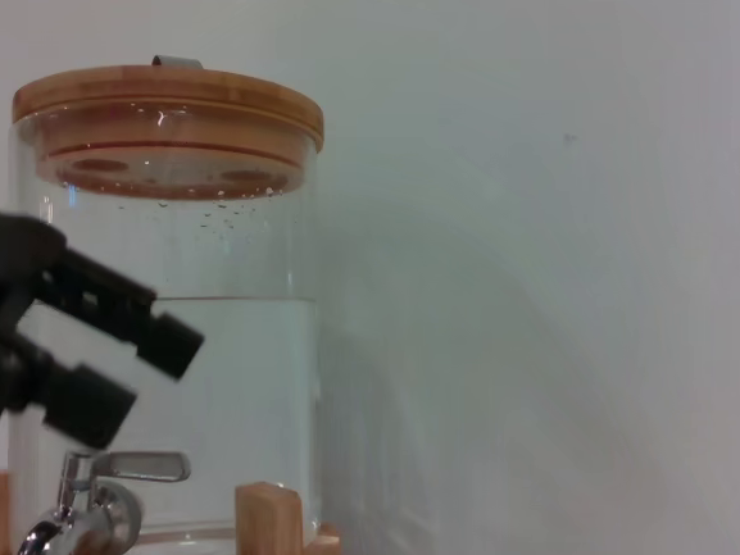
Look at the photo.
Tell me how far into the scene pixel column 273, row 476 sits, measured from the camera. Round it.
The depth is 35cm.
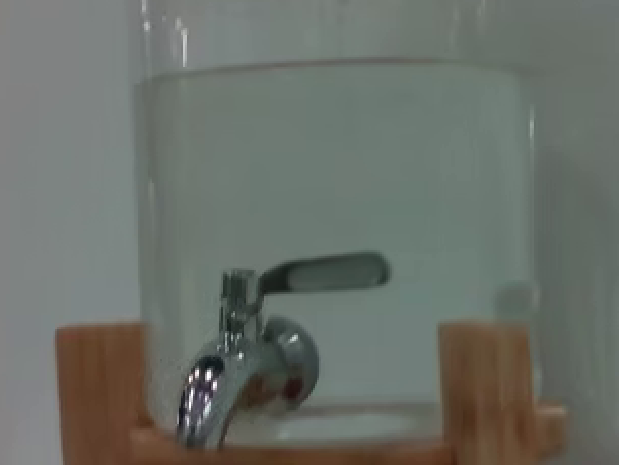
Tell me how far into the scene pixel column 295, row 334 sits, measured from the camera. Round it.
The depth is 40cm.
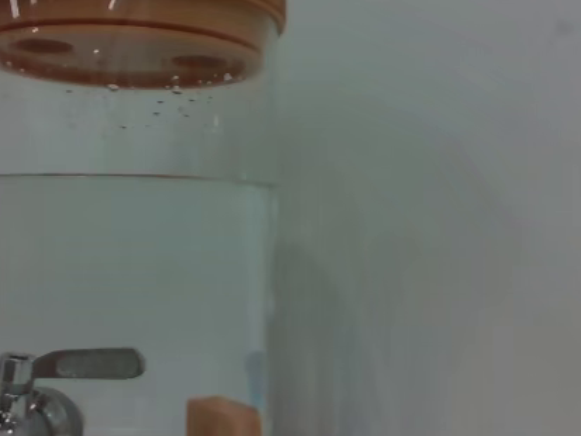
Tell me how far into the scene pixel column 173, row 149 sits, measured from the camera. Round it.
The depth is 34cm.
